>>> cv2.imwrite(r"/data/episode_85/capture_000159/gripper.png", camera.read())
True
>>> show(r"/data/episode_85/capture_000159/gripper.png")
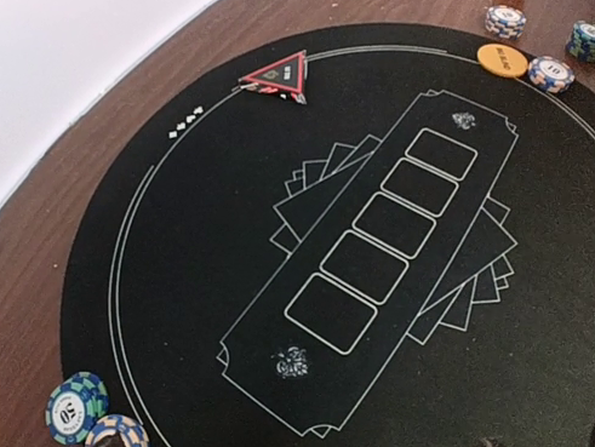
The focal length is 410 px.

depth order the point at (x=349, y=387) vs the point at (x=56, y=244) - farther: The point at (x=56, y=244)
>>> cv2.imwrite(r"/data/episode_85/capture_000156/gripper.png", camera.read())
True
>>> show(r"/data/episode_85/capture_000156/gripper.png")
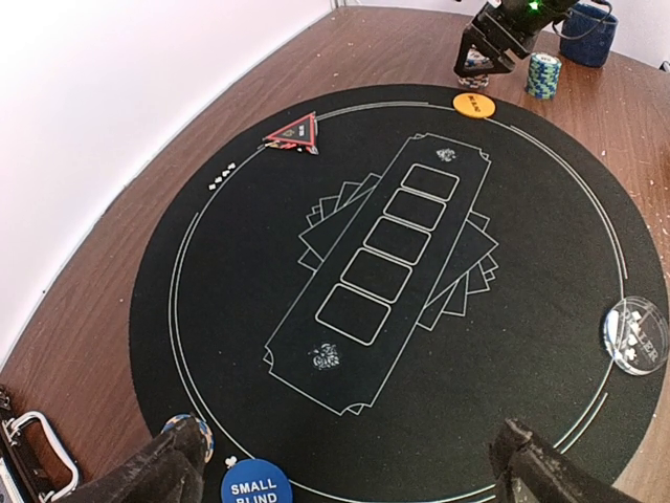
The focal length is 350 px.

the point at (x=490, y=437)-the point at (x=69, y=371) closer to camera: The point at (x=490, y=437)
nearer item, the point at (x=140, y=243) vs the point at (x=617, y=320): The point at (x=617, y=320)
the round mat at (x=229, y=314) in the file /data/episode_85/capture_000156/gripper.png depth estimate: 26.3 centimeters
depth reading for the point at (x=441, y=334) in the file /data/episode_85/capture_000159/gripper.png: 21.2 centimeters
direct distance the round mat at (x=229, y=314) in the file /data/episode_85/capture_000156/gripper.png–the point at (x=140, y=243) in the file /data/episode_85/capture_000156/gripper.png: 15.0 centimeters
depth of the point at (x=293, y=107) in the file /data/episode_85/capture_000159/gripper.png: 33.0 centimeters
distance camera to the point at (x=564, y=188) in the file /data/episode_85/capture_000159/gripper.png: 24.9 centimeters
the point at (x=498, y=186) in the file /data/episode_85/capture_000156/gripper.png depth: 29.4 centimeters
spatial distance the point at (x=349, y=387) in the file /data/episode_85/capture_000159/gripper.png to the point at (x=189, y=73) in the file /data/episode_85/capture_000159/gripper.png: 33.5 centimeters
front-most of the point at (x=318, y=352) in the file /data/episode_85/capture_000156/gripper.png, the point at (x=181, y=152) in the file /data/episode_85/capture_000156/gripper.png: The point at (x=318, y=352) in the file /data/episode_85/capture_000156/gripper.png
